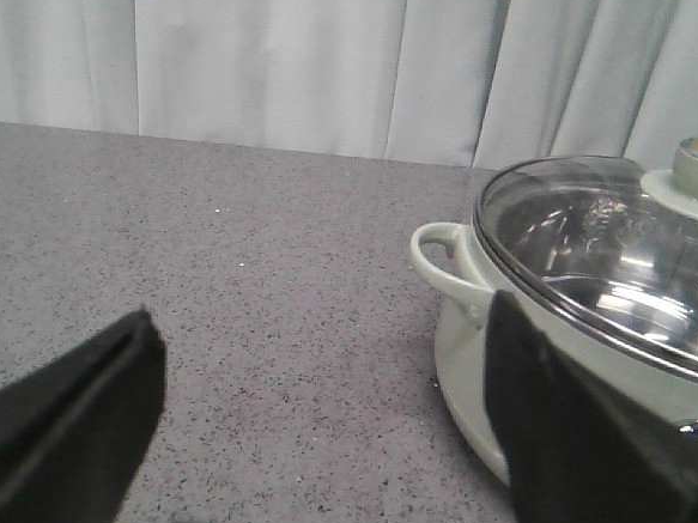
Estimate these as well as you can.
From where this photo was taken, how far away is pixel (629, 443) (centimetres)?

~7.7 centimetres

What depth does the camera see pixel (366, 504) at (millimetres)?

~336 millimetres

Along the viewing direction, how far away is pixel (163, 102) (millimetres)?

~730 millimetres

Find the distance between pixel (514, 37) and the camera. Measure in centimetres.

~67.1 centimetres

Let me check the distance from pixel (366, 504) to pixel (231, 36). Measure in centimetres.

~55.4 centimetres

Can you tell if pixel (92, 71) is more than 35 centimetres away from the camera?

yep

